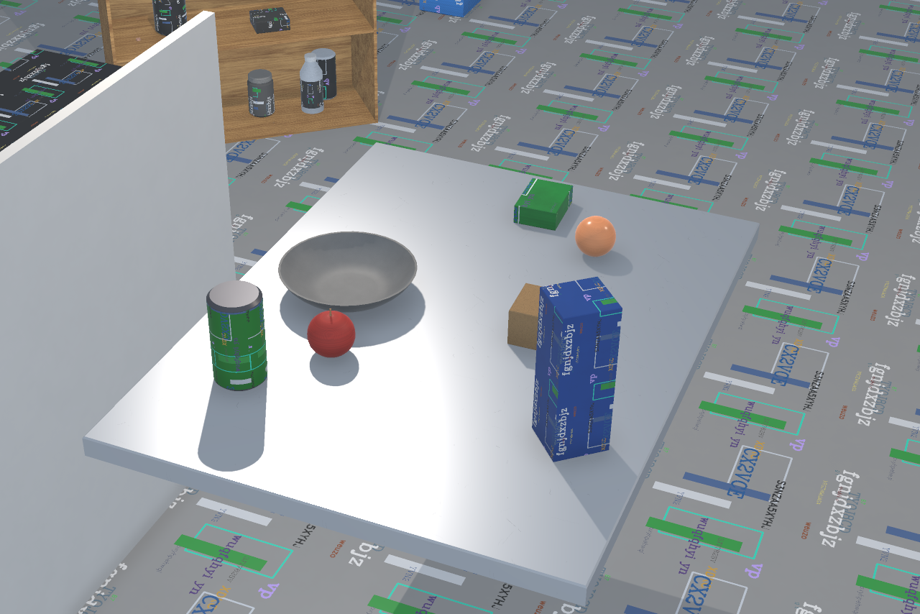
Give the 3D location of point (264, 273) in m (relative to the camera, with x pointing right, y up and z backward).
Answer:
(-0.265, 0.045, -2.000)

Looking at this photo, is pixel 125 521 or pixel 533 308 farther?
pixel 125 521

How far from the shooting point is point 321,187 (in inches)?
138.16

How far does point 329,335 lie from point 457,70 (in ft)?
7.75

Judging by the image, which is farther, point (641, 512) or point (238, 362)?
point (641, 512)

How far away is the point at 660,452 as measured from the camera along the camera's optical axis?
271.1 centimetres

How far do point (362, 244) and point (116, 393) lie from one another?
0.55m

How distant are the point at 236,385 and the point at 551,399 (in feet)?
1.28

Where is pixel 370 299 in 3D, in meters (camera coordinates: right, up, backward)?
(-0.118, 0.010, -1.945)

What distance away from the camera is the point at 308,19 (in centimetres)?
369.1

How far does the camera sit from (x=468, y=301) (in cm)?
195.2

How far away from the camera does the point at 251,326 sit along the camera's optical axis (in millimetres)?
1733

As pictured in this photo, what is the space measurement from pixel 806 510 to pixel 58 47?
8.446 ft

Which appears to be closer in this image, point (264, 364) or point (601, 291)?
point (601, 291)

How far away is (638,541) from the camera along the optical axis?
251.2 centimetres

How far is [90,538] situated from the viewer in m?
2.34

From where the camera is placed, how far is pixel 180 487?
2590 millimetres

